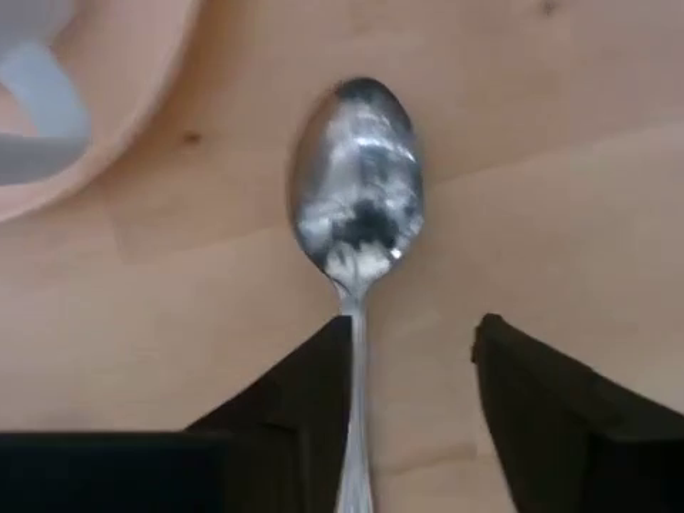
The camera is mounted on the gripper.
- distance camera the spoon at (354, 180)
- 0.124 metres
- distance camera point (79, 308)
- 0.160 metres
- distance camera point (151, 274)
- 0.154 metres
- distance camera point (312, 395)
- 0.072 metres
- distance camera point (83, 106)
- 0.130 metres
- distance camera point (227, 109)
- 0.141 metres
